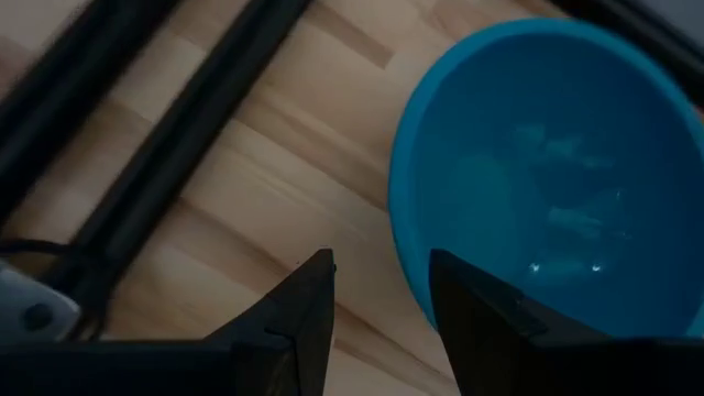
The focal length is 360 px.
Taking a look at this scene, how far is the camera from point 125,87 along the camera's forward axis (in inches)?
6.94

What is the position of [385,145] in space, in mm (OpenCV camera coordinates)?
(18, -32, 205)

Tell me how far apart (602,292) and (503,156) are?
3.31 inches

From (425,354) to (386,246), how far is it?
0.063 m

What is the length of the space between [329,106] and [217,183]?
74mm

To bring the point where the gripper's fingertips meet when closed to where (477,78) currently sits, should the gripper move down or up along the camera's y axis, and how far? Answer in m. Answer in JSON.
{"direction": "up", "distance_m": 0.076}

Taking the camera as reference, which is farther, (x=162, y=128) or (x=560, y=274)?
(x=560, y=274)

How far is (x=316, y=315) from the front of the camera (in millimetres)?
70

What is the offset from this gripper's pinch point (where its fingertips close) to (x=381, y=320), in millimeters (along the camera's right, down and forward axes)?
(4, 45, 83)

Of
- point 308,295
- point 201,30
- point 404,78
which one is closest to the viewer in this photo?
point 308,295

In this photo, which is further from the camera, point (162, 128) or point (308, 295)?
point (162, 128)

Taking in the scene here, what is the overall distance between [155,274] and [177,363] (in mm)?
159

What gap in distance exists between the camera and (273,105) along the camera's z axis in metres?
0.193

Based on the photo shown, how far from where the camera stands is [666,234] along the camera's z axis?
0.172 metres

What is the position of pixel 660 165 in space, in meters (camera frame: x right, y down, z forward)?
(0.151, -0.018, 0.173)

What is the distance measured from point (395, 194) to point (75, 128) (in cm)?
15.0

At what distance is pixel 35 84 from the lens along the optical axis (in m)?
0.155

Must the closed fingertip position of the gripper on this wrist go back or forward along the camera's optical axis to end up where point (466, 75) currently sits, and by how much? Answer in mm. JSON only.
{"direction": "forward", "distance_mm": 50}

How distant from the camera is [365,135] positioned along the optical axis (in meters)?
0.203

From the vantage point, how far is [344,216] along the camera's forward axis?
19.5 cm

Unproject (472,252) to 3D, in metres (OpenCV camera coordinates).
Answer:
(0.063, 0.027, 0.189)

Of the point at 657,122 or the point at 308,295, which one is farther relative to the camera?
the point at 657,122

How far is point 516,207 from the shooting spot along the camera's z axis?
198 millimetres

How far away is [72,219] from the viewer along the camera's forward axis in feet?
0.542

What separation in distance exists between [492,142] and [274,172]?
0.385 feet

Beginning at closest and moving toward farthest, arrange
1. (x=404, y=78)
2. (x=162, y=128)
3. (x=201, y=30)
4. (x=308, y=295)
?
1. (x=308, y=295)
2. (x=162, y=128)
3. (x=201, y=30)
4. (x=404, y=78)

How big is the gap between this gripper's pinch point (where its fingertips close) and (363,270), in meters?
0.086
